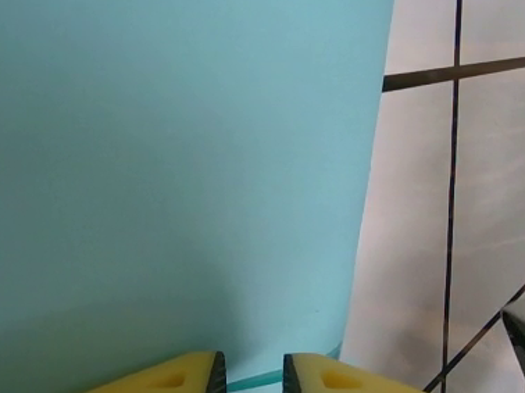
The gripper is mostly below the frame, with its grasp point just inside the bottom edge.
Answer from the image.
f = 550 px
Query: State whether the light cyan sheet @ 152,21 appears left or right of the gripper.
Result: left
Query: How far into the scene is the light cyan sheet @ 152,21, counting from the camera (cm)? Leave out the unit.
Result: 8
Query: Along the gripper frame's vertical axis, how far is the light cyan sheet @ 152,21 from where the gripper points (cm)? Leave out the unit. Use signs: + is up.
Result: +6
